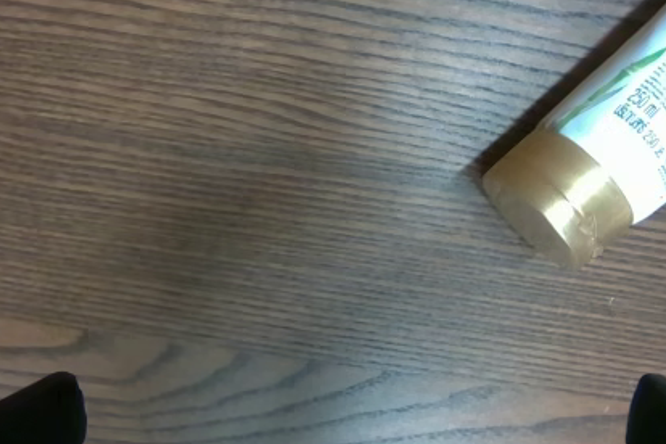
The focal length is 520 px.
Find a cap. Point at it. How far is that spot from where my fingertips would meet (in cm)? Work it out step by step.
Where the fingertips would meet: at (343, 403), depth ≈ 9.5 cm
Cap: at (555, 193), depth ≈ 17.0 cm
Forward = object depth - fingertip depth = 17.0 - 9.5 = 7.5 cm
Right of the fingertips ≈ 6.9 cm
Down from the fingertips ≈ -4.2 cm
Distance = sqrt(forward^2 + right^2 + down^2) = sqrt(7.5^2 + 6.9^2 + (-4.2)^2) = 11.0 cm
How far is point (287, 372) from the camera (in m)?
0.233
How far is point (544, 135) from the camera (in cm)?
17.7
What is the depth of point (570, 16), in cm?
20.6
